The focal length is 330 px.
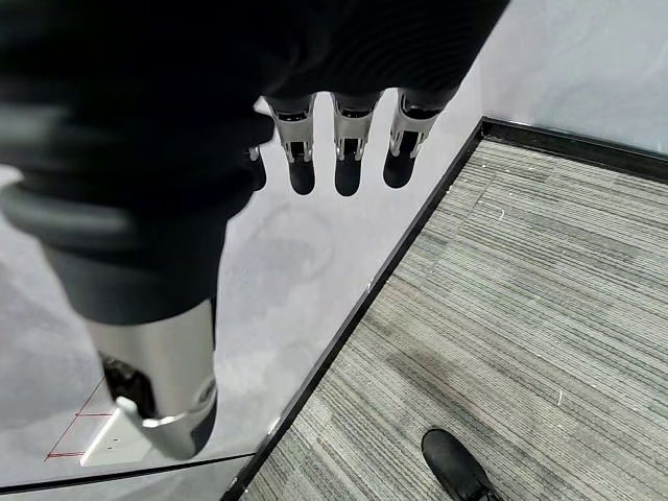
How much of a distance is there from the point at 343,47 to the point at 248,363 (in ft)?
1.653

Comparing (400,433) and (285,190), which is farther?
(400,433)

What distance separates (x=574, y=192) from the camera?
64.6 centimetres

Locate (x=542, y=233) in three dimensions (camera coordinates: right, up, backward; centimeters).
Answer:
(44.0, 6.4, -64.4)

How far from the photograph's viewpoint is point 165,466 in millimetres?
495

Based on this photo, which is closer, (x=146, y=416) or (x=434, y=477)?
(x=146, y=416)

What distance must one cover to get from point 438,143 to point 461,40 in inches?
23.85

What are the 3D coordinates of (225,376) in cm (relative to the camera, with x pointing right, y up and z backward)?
(-13.7, -16.5, -49.5)

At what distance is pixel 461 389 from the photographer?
0.600 m

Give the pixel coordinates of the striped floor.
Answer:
(522, 313)

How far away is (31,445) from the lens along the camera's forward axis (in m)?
0.336

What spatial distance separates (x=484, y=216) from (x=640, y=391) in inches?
15.33

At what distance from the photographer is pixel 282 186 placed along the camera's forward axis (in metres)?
0.407

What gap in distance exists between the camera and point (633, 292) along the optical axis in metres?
0.545

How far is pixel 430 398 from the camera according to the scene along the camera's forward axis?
2.023ft

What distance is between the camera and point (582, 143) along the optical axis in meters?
0.627

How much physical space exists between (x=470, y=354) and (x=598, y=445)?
0.214 m

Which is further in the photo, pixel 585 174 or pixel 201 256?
pixel 585 174
